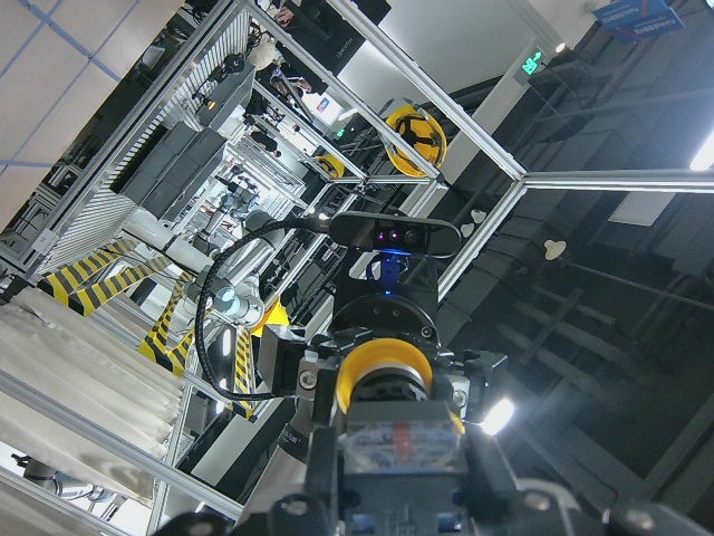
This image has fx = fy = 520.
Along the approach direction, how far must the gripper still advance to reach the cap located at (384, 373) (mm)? 38
